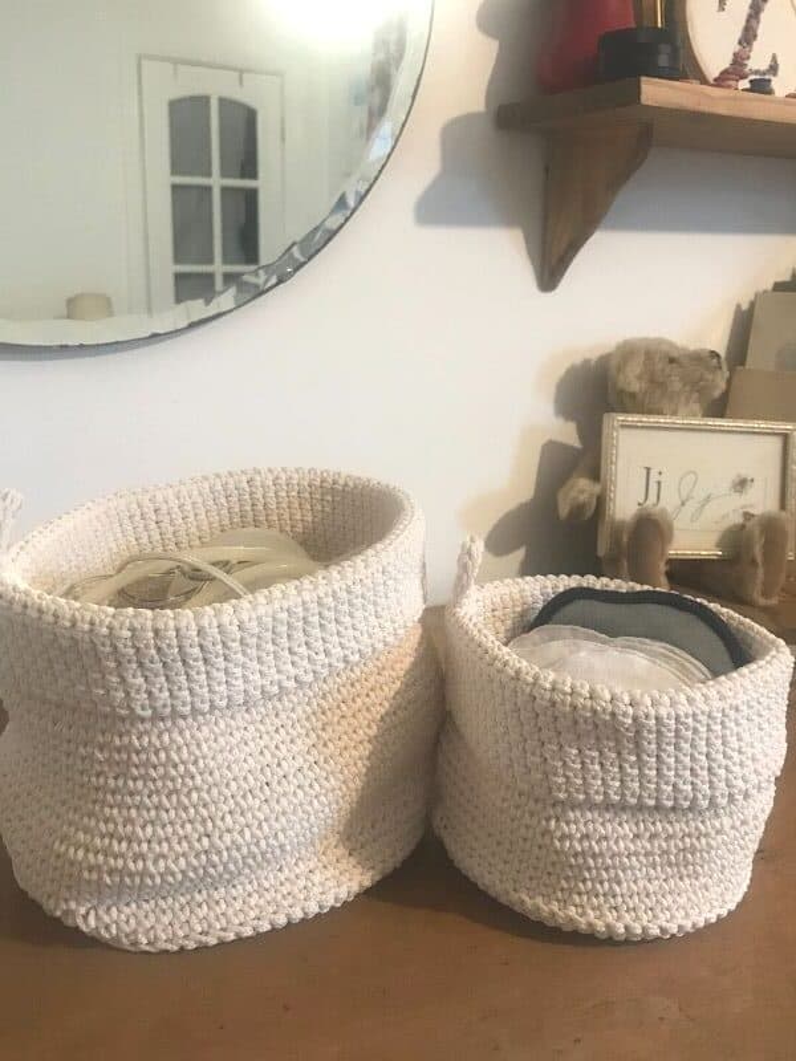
What size is the stuffed bear head along its longest edge? 0.082 meters
Need the farther of the stuffed bear head and the folded white fabric from the camera. The stuffed bear head
Tell me which of the shelf bracket and the gray fabric item sits nearer to the lens. The gray fabric item
